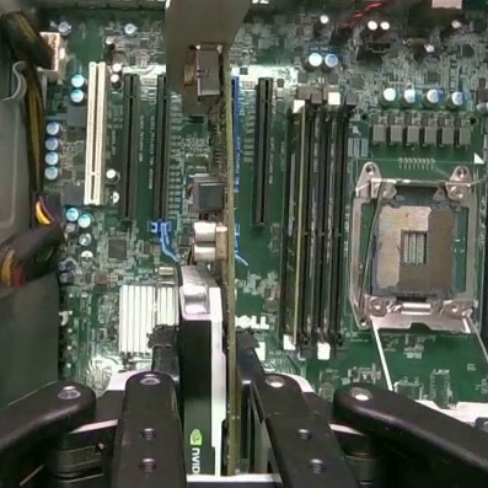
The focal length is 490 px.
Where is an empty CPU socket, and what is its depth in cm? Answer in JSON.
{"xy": [417, 248], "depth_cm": 29.5}
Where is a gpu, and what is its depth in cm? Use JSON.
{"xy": [202, 360], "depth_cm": 12.7}
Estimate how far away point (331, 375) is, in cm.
29.8
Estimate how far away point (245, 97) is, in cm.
30.0
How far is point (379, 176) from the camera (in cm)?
29.6
